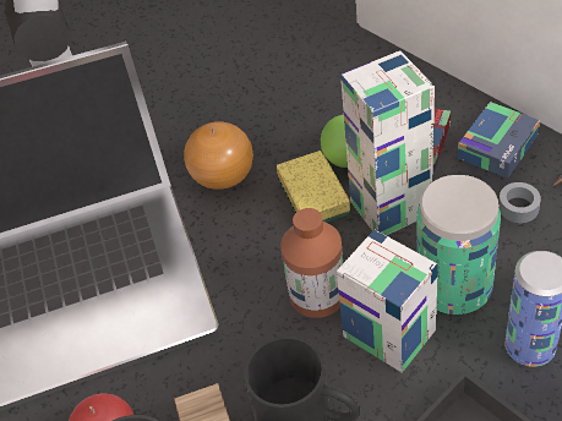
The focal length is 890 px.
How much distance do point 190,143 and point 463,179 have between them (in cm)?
35.0

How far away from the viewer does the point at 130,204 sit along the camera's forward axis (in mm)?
1099

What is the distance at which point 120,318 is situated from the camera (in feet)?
3.25

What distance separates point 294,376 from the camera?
92.5 centimetres

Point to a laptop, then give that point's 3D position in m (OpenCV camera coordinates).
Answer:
[15, 236], at (-0.313, 0.031, 1.086)

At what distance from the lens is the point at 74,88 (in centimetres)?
98.4

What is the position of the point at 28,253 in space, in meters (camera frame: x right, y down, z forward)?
(-0.292, 0.050, 1.065)

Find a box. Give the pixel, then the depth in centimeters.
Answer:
(388, 299), 83.8 centimeters

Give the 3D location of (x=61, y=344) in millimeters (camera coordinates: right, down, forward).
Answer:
(-233, 143, 978)

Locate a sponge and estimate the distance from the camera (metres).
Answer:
[314, 186], 1.066 metres

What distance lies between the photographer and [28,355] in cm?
97.4

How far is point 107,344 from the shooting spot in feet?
3.19

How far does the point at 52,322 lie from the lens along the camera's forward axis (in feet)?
3.28

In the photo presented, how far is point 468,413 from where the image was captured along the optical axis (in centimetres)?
87.9
